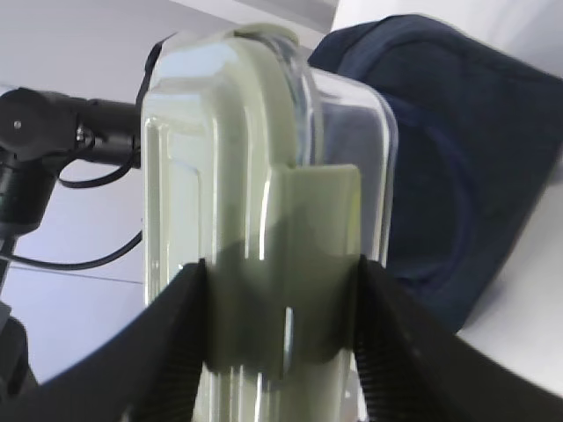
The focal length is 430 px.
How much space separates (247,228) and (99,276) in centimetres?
93.7

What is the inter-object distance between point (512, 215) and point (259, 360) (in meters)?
0.30

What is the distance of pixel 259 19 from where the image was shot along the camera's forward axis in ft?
3.64

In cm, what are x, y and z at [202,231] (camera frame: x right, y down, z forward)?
(-2.1, 1.0, 11.4)

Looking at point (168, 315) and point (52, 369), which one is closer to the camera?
point (168, 315)

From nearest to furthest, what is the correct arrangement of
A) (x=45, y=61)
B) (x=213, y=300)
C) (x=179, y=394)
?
(x=179, y=394), (x=213, y=300), (x=45, y=61)

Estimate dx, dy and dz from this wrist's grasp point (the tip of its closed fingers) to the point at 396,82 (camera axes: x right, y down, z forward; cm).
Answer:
(7.5, -10.0, 16.3)

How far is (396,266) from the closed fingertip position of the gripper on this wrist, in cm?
22.6

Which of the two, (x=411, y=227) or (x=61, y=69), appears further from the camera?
(x=61, y=69)

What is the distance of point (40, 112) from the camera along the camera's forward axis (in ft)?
1.35

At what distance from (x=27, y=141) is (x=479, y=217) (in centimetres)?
40.0

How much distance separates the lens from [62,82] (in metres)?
0.92

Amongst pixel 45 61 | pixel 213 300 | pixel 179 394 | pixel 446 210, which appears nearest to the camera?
pixel 179 394

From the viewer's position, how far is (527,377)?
1.105ft

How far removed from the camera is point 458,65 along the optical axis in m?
0.30

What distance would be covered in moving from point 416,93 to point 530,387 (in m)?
0.25

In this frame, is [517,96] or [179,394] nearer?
[179,394]

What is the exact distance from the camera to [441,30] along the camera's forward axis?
0.983ft

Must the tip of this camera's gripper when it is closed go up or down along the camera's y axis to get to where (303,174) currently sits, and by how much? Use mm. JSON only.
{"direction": "up", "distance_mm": 30}

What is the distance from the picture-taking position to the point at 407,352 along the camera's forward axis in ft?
0.24

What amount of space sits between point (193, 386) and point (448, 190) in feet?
0.83

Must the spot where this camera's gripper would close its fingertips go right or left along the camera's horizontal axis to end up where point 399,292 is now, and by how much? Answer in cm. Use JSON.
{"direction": "right", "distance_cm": 2.7}

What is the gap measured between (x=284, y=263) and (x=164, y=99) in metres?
0.07

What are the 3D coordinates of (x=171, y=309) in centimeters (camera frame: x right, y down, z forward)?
(-2.3, 2.3, 8.8)

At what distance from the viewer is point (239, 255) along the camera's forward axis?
10.2 cm

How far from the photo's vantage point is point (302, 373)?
0.335 ft

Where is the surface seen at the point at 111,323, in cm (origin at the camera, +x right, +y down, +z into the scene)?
(-37.8, 28.3, 95.5)
